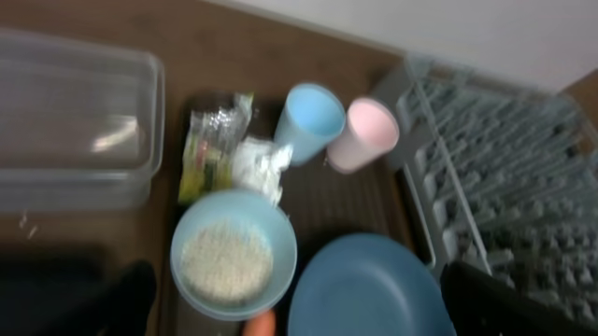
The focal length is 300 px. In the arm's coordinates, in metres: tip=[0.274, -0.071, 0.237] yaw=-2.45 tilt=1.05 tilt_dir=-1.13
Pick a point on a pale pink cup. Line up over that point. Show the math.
Pale pink cup: pixel (351, 148)
Where the gripper would land: (198, 323)
Gap right in the picture: about 0.146 m
Gap up in the picture: about 0.203 m
Picture right, in the arm's axes = (cos(yaw), sin(yaw)) = (cos(-2.45), sin(-2.45)) = (-0.770, -0.638)
Picture up, in the arm's axes = (-sin(yaw), cos(yaw)) = (0.638, -0.770)
Move = gap right * picture right + gap up * picture up = 0.146 * (-0.770, -0.638) + 0.203 * (0.638, -0.770) = (0.017, -0.249) m
Target = tip + move = (0.274, -0.071) + (0.017, -0.249) = (0.291, -0.320) m
Distance to move = sqrt(0.017^2 + (-0.249)^2) = 0.250 m
Already lined up (within 0.02 m)? 0.250 >= 0.02, so no
